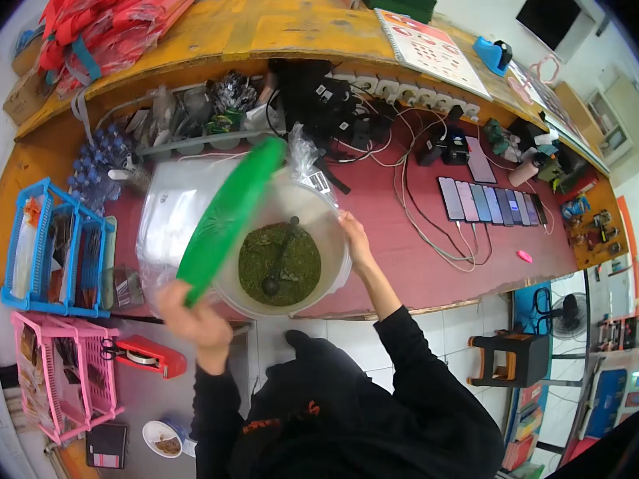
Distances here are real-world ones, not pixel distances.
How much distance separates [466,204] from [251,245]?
743 mm

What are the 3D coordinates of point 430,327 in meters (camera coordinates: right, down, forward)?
(0.748, 0.580, 1.447)

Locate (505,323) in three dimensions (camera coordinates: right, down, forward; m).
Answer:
(1.440, 0.631, 1.410)

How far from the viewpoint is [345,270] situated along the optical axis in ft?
1.401

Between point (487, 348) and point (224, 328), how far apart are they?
5.862ft

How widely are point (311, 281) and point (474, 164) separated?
0.840m

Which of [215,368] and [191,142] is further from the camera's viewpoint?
[191,142]

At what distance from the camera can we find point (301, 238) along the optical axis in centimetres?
62.0

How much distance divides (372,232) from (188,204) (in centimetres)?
52.9

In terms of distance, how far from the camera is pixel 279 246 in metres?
0.603

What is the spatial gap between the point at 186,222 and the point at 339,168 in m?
0.478

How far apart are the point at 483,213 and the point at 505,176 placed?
32.7 cm

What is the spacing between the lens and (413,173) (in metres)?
0.787

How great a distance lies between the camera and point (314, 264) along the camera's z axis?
61.3 cm

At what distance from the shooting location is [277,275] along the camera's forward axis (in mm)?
591

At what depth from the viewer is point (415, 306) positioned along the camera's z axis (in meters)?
0.631

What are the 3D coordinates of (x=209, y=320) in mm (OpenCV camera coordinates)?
(-115, 84, 229)

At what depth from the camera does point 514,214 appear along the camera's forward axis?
2.647 feet

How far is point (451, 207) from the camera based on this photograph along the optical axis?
76.3 cm
